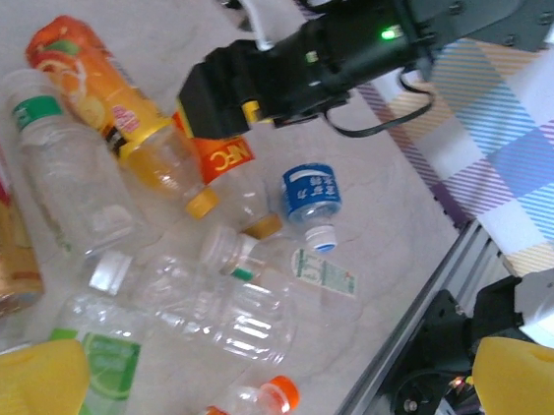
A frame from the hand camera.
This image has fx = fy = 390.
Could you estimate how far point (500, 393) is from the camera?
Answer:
82 mm
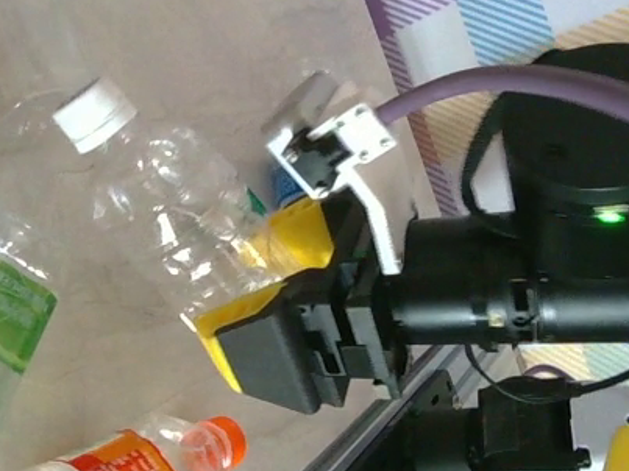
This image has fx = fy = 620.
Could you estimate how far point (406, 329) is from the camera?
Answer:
261 mm
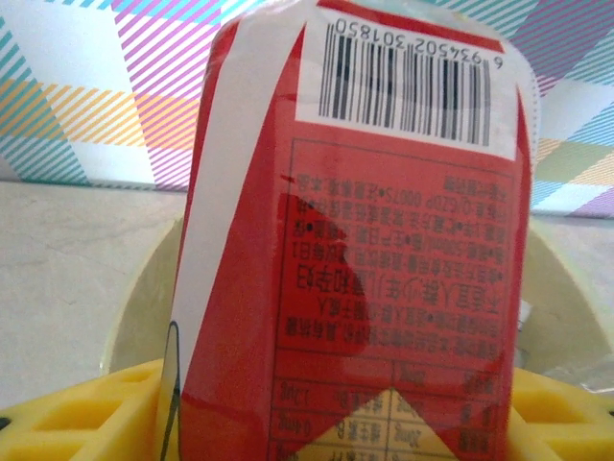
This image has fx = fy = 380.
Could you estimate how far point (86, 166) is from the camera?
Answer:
483 mm
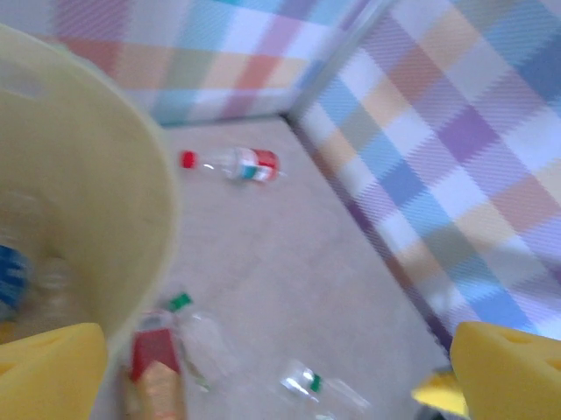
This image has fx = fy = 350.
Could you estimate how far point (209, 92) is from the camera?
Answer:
699 mm
